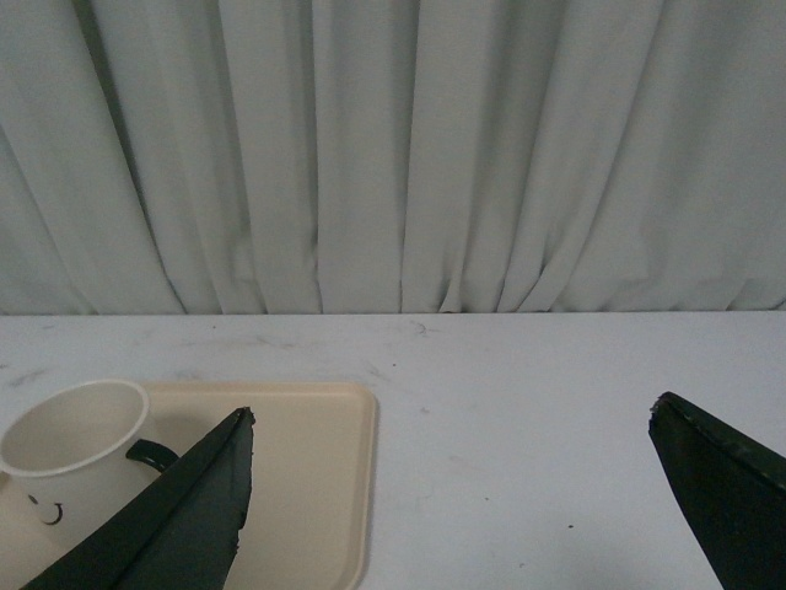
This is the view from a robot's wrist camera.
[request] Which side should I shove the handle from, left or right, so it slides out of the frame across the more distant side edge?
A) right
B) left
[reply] B
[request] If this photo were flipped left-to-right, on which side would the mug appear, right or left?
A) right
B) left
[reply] A
